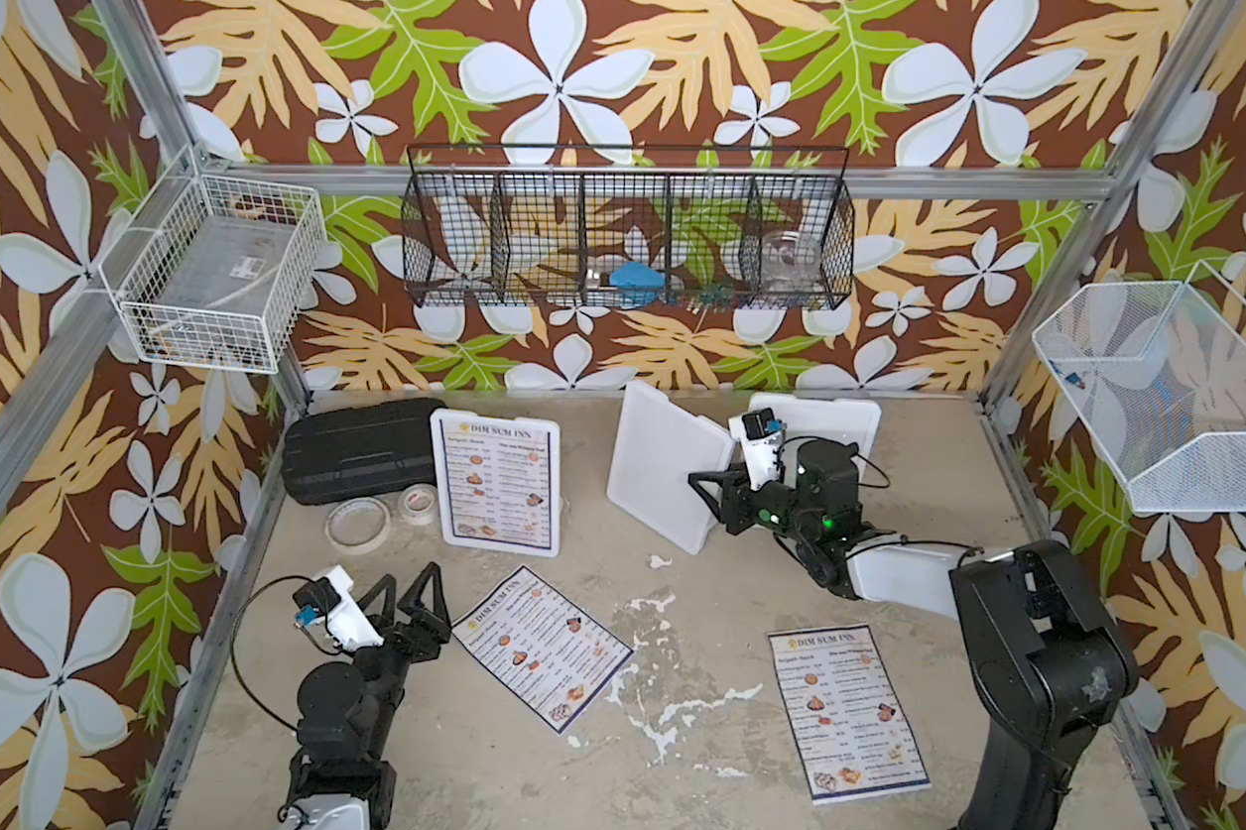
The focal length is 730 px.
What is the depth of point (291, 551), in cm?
104.9
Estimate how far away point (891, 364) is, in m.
1.23
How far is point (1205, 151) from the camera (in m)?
0.83
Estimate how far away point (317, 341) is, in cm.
119.0
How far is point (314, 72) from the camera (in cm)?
86.3
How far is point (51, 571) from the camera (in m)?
0.72
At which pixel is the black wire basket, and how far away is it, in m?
(502, 224), 0.985 m
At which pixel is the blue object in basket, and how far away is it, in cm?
(637, 283), 95.8 cm
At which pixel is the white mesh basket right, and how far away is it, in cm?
(1188, 400), 84.1 cm
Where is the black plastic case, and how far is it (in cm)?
(332, 454), 106.8 cm
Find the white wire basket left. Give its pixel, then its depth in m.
(213, 271), 0.863 m
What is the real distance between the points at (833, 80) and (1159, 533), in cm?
67.9
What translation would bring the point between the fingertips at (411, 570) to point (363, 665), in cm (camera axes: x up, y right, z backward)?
-8.2, -2.2, 9.6
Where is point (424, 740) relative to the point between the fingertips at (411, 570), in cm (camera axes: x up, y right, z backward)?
-21.7, -0.2, -6.5
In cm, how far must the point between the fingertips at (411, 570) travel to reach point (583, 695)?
26.8
